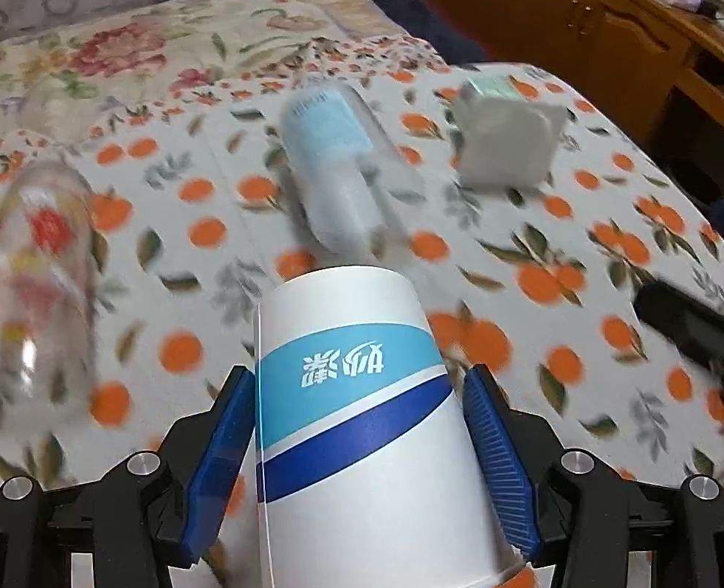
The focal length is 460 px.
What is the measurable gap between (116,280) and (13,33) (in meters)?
2.044

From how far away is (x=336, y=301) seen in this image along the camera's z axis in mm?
112

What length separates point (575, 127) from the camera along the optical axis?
1.101 ft

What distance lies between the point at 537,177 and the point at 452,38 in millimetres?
915

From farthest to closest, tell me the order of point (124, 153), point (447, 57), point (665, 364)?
point (447, 57) > point (124, 153) > point (665, 364)

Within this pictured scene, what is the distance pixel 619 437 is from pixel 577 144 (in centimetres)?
23.5

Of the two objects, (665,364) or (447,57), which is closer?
(665,364)

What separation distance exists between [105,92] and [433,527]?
99.6 centimetres

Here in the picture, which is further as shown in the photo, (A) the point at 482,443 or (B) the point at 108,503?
(A) the point at 482,443

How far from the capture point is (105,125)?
0.643 metres

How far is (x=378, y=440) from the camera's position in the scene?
0.307ft

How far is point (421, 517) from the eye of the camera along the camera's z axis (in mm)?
84

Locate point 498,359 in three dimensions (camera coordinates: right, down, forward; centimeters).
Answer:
(6.5, 3.2, 21.0)

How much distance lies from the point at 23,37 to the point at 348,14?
3.220 ft

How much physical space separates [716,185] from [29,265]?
5.635ft

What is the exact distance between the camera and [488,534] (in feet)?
0.280

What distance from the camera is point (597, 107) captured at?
1.210 meters

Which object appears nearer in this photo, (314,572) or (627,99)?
(314,572)

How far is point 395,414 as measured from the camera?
3.85 inches

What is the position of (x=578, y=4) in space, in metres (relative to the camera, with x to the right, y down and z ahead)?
(0.697, -0.907, 1.105)

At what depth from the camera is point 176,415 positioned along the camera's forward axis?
18.0cm

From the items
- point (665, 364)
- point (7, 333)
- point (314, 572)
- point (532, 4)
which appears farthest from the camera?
point (532, 4)

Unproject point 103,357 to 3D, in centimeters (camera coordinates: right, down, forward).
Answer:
(-12.2, 3.2, 18.9)
